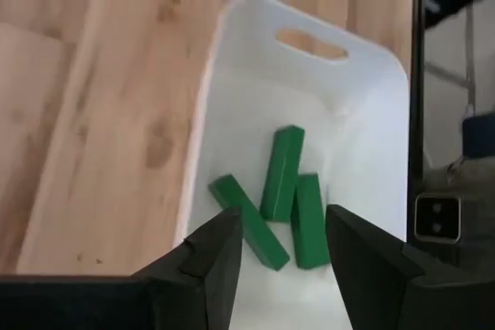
approach-axis distance from fingertips to the long green rectangular block at pixel (308, 221) = 10.7 cm
horizontal and vertical gripper correction for the long green rectangular block at pixel (308, 221) = 2.5 cm to the right, then 6.3 cm down
tool-frame up/down offset to the white bin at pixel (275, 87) = 3.3 cm up
the white bin distance from viewpoint = 25.4 cm
